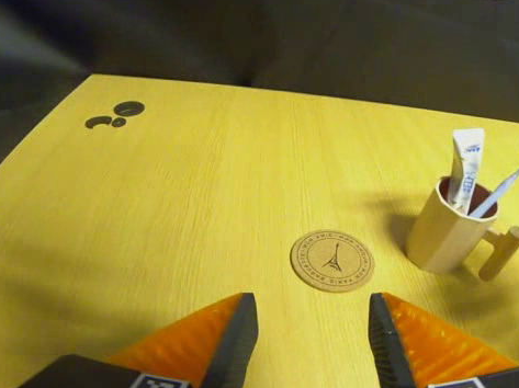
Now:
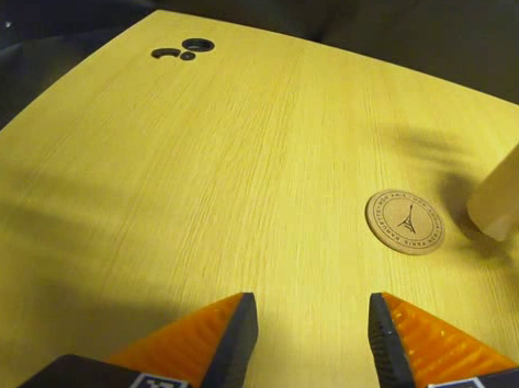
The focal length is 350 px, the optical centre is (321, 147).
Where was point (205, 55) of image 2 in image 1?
[135, 119]
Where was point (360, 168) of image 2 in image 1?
[286, 212]
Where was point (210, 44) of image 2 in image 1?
[140, 106]
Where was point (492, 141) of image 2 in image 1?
[432, 163]
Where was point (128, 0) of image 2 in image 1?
[62, 68]
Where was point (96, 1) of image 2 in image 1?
[31, 73]
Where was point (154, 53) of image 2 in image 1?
[87, 123]
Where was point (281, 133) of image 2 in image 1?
[206, 187]
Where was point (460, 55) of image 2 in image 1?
[388, 77]
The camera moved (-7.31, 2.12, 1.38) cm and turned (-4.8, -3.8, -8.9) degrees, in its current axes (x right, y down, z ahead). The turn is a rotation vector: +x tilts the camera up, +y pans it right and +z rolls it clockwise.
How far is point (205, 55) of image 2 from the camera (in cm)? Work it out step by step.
Same point in image 1: (135, 119)
Lens distortion: too large to triangulate
Estimated depth ≈ 52.9 cm
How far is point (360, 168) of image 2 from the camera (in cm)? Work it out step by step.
Same point in image 1: (286, 212)
Lens distortion: too large to triangulate
Estimated depth ≈ 41.3 cm
